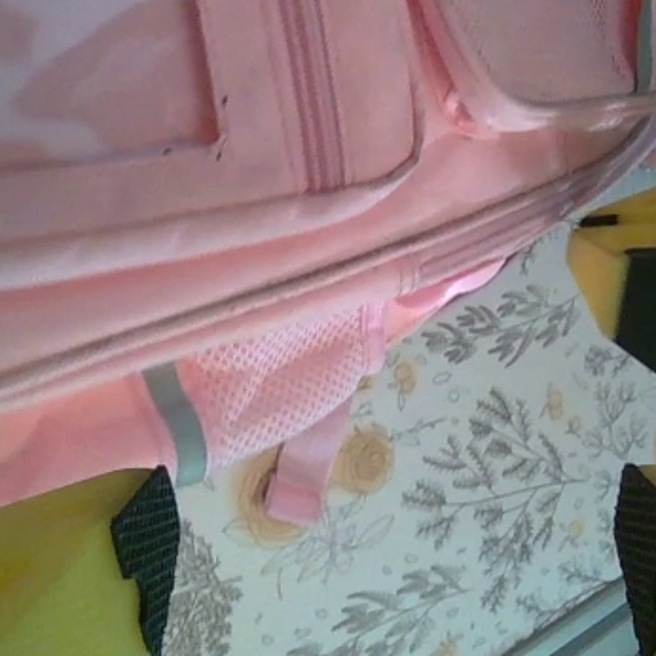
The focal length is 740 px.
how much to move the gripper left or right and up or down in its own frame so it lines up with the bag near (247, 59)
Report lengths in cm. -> 3.5 cm to the left, 3.1 cm up
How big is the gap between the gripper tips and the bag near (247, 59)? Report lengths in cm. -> approx 12.0 cm
